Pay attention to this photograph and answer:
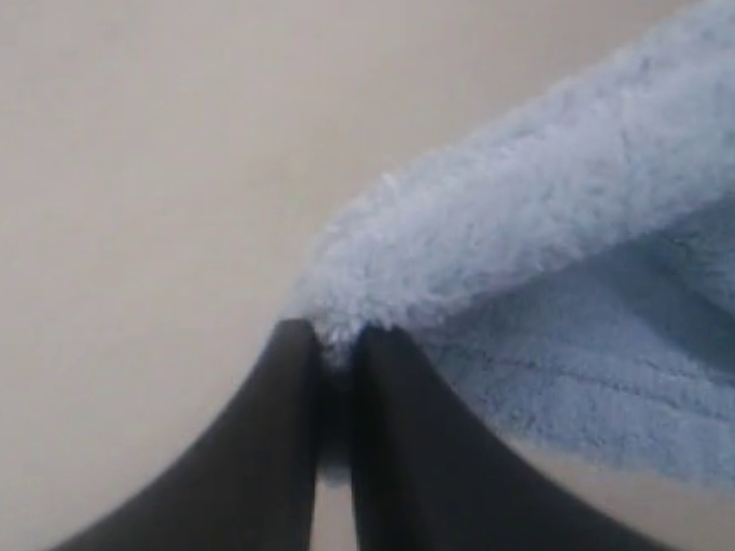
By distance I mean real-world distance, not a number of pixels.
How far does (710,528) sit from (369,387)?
0.652 ft

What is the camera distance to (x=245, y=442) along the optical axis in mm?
82

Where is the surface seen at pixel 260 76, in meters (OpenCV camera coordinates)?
(-0.046, -0.085, 0.343)

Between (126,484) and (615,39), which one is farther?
(126,484)

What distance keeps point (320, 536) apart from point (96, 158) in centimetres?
20.5

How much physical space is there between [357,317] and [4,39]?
391 millimetres

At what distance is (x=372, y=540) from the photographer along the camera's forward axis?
0.097 metres

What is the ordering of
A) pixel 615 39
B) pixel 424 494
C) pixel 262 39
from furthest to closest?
1. pixel 262 39
2. pixel 615 39
3. pixel 424 494

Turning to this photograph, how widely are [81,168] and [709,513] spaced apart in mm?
306

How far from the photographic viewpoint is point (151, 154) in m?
0.376

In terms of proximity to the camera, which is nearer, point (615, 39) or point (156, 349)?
point (615, 39)

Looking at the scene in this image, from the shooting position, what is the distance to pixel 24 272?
418 millimetres

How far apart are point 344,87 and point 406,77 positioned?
0.092 feet

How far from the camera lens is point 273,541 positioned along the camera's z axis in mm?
63

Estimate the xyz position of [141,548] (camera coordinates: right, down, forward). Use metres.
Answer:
(-0.016, 0.020, 0.062)

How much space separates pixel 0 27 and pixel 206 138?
0.168m

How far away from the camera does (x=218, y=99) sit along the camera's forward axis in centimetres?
35.5

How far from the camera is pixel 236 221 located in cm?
34.8

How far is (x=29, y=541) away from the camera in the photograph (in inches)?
15.89

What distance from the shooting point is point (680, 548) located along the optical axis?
0.262 metres

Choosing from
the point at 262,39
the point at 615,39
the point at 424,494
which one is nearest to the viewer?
the point at 424,494

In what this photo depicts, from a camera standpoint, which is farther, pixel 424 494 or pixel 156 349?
pixel 156 349

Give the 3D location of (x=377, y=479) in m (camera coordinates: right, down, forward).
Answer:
(0.001, 0.021, 0.090)
